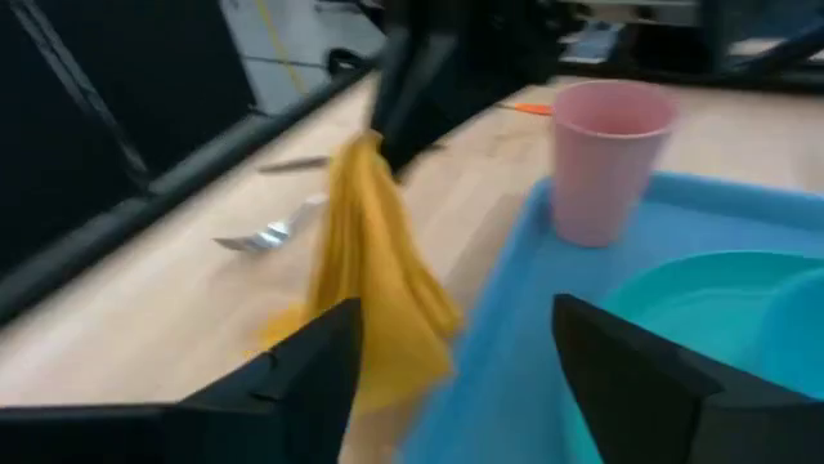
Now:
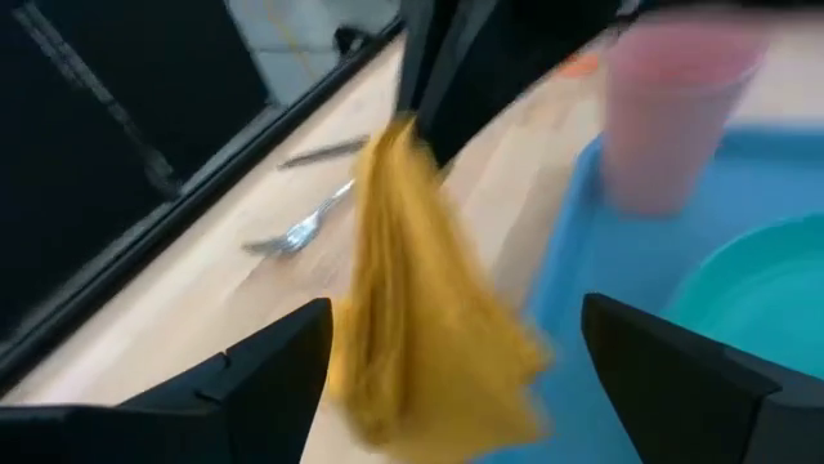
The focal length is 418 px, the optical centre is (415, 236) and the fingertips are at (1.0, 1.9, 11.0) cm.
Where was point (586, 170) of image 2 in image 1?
[536, 201]
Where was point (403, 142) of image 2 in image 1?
[371, 152]
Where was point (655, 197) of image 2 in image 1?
[592, 228]
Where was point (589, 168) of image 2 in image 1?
[538, 199]
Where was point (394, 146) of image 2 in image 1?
[363, 155]
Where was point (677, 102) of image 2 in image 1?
[609, 147]
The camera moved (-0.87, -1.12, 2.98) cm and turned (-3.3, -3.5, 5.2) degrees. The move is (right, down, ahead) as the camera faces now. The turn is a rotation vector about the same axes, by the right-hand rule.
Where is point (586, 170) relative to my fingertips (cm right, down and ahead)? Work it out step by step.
Same point in image 1: (536, 201)
Lens distortion: small
Without the rotation = (536, 201) rotated by (3.3, 3.5, -5.2) degrees = (560, 163)
Shift in x = 560 − 586 = -26 px
Pixels from centre = 560 − 415 = 145 px
Depth = (focal length × move right − pixels from centre × move ahead) / shift = (418 × (-0.87) − 145 × 2.98) / (-26) = (-363.66 − 432.1) / (-26) = -795.76 / (-26) = 30.6 cm
Right of the camera = (x − centre x) × depth / focal length = (586 − 415) × 30.6 / 418 = 12.5 cm
Down from the camera = (y − centre y) × depth / focal length = (170 − 236) × 30.6 / 418 = -4.8 cm
From the fingertips = (right, down, depth) − fingertips = (12.5, -4.8, 30.6) − (1.0, 1.9, 11.0) = (11.5, -6.7, 19.6) cm
Between the fingers? no
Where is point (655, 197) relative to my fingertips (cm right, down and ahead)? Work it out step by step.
Same point in image 1: (592, 228)
Lens distortion: small
Without the rotation = (592, 228) rotated by (3.3, 3.5, -5.2) degrees = (621, 186)
Shift in x = 621 − 655 = -34 px
Pixels from centre = 621 − 415 = 206 px
Depth = (focal length × move right − pixels from centre × move ahead) / shift = (418 × (-0.87) − 206 × 2.98) / (-34) = (-363.66 − 613.88) / (-34) = -977.54 / (-34) = 28.8 cm
Right of the camera ≈ 16.7 cm
Down from the camera ≈ -2.7 cm
From the fingertips = (right, down, depth) − fingertips = (16.7, -2.7, 28.8) − (1.0, 1.9, 11.0) = (15.7, -4.6, 17.8) cm
Between the fingers? no
